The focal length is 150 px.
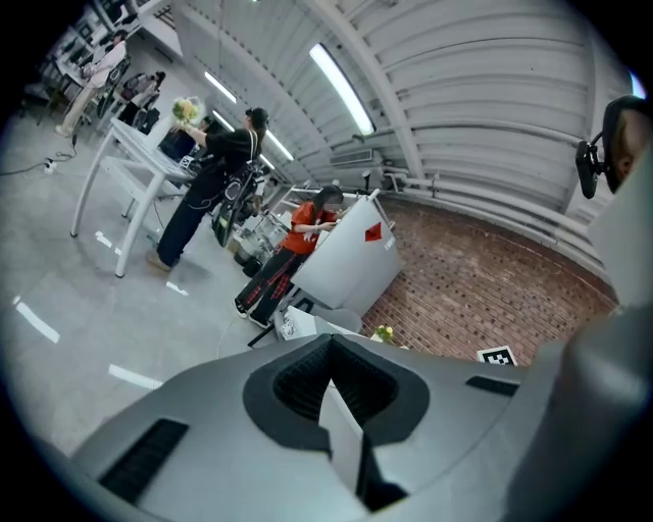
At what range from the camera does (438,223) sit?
70.98 inches

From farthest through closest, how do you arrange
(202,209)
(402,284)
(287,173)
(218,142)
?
(287,173)
(402,284)
(202,209)
(218,142)

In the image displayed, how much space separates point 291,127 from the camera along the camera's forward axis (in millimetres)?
3166

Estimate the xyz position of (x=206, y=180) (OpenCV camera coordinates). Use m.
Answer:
(-0.930, -0.597, 0.929)

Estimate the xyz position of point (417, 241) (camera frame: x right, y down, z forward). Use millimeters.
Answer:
(1181, -234, 1871)

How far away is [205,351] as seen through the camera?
0.791 metres

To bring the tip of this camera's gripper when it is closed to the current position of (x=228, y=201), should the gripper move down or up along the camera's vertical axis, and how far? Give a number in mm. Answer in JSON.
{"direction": "up", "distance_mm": 518}

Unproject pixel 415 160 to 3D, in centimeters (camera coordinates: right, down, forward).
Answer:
(123.7, -139.4, 180.3)

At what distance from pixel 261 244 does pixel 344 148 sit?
2.561m

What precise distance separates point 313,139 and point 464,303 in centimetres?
405.1

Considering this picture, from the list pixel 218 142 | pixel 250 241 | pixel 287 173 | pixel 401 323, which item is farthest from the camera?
pixel 287 173

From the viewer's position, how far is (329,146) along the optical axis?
2988 millimetres

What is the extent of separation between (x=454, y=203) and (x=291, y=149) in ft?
15.286

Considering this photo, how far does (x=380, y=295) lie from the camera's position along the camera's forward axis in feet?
5.662

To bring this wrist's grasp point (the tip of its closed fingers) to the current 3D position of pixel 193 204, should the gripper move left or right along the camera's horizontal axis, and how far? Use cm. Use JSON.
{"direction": "left", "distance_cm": 106.2}

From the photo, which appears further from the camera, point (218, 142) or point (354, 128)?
point (354, 128)

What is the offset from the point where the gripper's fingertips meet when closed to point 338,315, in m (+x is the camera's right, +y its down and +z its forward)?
(0.077, 0.432, 1.161)

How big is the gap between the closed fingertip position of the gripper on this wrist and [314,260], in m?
1.026

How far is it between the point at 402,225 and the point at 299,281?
178.1 cm

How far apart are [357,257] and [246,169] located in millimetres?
1159

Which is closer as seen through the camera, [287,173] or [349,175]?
[349,175]

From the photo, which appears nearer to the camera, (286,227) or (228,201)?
(228,201)

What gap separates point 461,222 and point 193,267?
127.11 inches

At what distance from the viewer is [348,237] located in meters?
1.181

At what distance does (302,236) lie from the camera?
4.465 ft

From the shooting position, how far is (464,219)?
1.592 m

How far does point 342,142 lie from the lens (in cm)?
264.7
